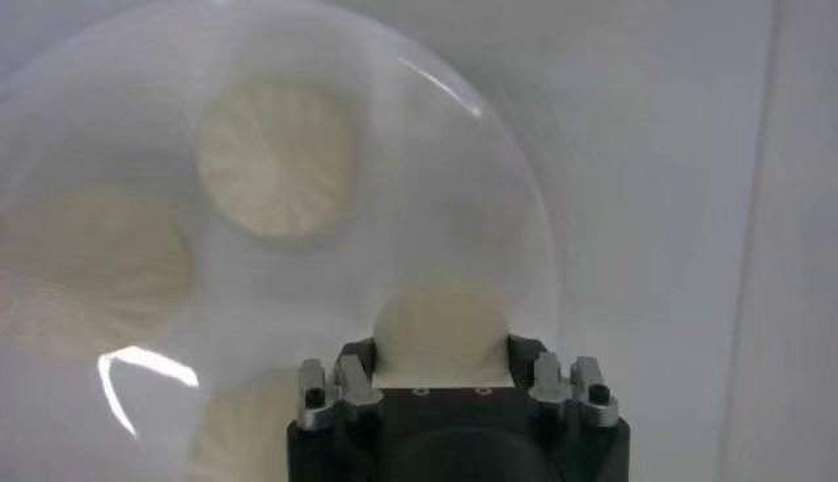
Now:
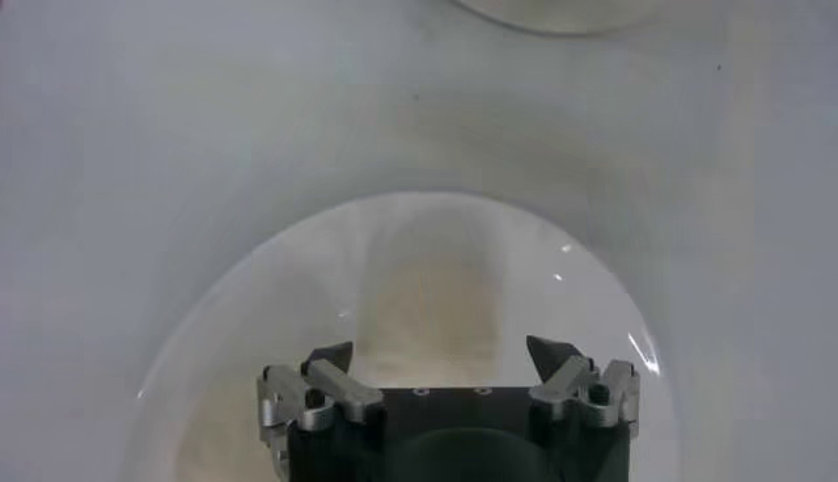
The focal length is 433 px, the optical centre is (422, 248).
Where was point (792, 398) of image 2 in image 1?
[695, 260]
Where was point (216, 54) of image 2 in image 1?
out of view
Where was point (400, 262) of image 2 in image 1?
[239, 75]
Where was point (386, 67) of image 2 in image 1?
out of view
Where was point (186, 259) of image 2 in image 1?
out of view
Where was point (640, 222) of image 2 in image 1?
[534, 58]
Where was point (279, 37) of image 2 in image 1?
out of view
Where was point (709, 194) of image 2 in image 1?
[612, 34]
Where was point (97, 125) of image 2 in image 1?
out of view
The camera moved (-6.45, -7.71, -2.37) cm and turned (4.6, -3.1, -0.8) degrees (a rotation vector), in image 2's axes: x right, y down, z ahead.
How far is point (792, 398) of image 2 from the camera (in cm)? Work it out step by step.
Match in image 1: (695, 260)
Lens distortion: small
Corrected for the turn = (695, 260) rotated by (-4.6, 3.1, 0.8) degrees = (730, 300)
Disparity in y = 300 - 398 = -98 px
Pixels from centre = 300 - 248 = 52 px
Depth = (focal length * move down - pixels from centre * move ahead) / disparity = (433 * (-7.71) - 52 * (-2.37)) / (-98) = (-3338.43 - (-123.24)) / (-98) = -3215.19 / (-98) = 32.8 cm
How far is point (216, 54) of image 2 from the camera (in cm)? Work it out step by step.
Match in image 1: out of view, so can't triangulate
Depth: about 23.8 cm
